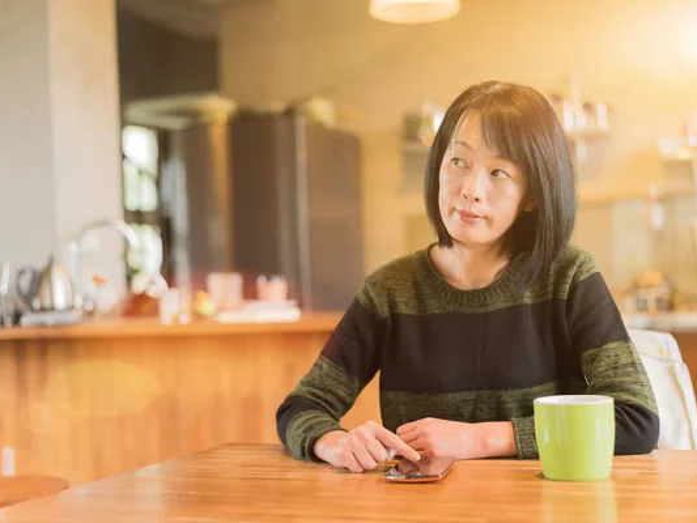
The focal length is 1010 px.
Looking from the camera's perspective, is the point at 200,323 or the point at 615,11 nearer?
the point at 200,323

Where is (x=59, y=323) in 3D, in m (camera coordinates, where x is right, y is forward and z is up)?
(-0.99, 3.42, -0.21)

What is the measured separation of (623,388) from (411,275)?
0.38m

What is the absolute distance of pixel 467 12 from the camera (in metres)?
5.76

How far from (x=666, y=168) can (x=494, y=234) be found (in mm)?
4234

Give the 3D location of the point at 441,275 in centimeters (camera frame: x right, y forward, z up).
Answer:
(14, 155, -2)

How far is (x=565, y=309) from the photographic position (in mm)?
1466

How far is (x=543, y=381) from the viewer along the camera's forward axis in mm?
1473

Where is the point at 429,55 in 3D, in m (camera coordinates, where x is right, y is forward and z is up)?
(0.47, 5.87, 1.20)

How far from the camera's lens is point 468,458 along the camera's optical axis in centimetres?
129

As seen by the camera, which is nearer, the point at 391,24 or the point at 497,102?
the point at 497,102

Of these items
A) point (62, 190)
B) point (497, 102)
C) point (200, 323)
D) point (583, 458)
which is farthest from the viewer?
point (62, 190)

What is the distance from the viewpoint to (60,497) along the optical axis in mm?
1117

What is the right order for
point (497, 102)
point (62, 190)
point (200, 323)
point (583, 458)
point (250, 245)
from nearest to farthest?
point (583, 458), point (497, 102), point (200, 323), point (62, 190), point (250, 245)

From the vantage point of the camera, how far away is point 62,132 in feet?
14.0

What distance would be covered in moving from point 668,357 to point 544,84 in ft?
13.7

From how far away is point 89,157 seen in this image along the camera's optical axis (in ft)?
14.6

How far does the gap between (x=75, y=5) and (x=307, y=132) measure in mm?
1491

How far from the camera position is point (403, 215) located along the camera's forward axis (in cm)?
594

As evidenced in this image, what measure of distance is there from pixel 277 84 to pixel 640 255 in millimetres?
2422

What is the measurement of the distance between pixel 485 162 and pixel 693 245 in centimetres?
424

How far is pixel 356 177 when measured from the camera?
5938mm

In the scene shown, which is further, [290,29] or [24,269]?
[290,29]
